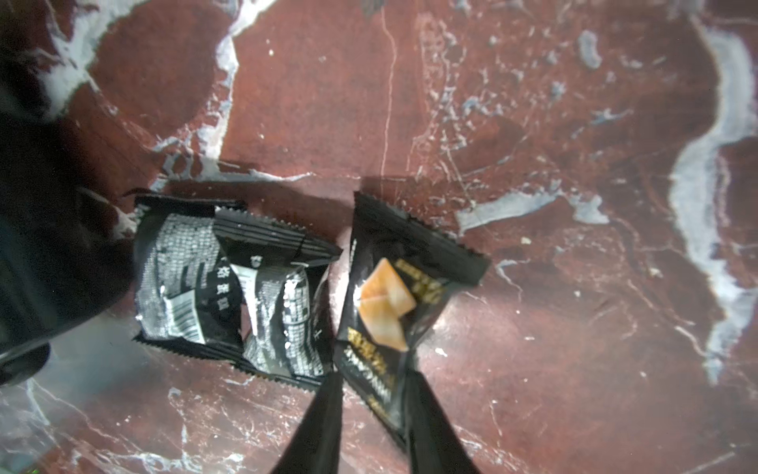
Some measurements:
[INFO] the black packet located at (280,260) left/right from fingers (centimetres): left 4
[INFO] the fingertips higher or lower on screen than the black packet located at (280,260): lower
